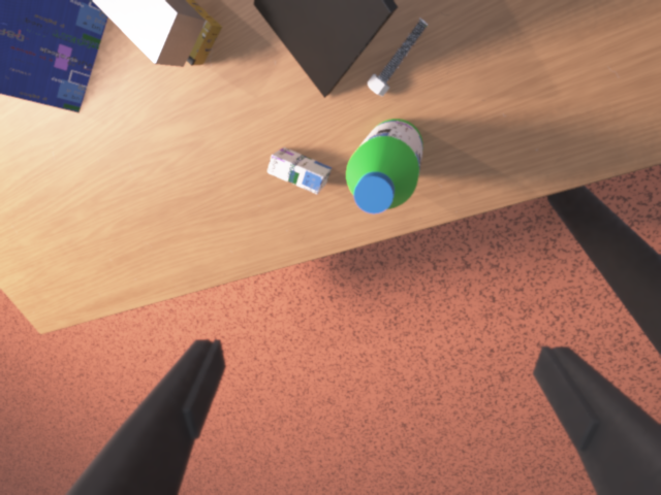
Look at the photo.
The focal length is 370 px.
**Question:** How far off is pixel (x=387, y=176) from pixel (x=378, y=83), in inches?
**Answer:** 5.8in

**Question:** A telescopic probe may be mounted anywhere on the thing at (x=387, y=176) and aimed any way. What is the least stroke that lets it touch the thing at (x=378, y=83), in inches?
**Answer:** 1.0in

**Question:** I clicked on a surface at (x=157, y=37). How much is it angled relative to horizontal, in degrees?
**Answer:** 9 degrees

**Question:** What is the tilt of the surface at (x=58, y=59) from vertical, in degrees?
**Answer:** 36 degrees

